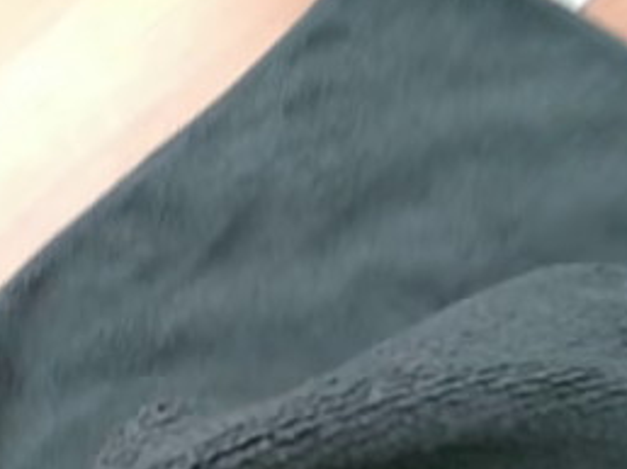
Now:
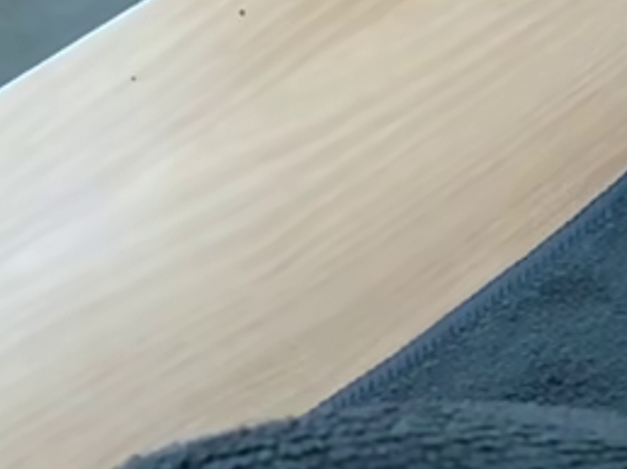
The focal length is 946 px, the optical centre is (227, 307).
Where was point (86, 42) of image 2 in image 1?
out of view
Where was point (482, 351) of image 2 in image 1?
[273, 82]
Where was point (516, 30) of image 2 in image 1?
out of view
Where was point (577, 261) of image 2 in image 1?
[328, 18]
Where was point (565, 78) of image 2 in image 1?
out of view
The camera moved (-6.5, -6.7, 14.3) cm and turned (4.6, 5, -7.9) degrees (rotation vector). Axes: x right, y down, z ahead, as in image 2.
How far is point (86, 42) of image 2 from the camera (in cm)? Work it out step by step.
In image 1: out of view, so can't triangulate
Depth by eye: about 29.7 cm
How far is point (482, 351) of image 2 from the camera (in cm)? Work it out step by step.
In image 1: (273, 82)
Lens distortion: small
Without the rotation = (273, 82) rotated by (-4.6, -5, 7.9) degrees = (215, 164)
Disparity in x = 215 - 482 = -267 px
Pixels from centre = 215 - 227 = -12 px
Depth = (focal length * move right - pixels from centre * move ahead) / disparity = (946 * (-6.5) - (-12) * 14.3) / (-267) = (-6149 - (-171.6)) / (-267) = -5977.4 / (-267) = 22.4 cm
